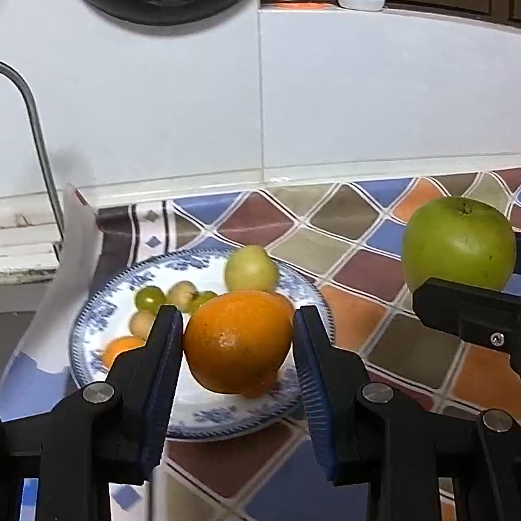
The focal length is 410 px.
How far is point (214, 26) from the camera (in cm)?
39.6
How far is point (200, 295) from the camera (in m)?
0.339
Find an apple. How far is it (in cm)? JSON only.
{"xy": [458, 243], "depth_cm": 13.3}
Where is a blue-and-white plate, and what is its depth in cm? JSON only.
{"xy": [89, 320], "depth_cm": 33.5}
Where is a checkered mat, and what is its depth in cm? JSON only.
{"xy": [374, 332], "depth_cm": 32.4}
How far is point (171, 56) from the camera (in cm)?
40.6
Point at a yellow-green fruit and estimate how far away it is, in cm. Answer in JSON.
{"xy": [252, 268], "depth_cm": 34.7}
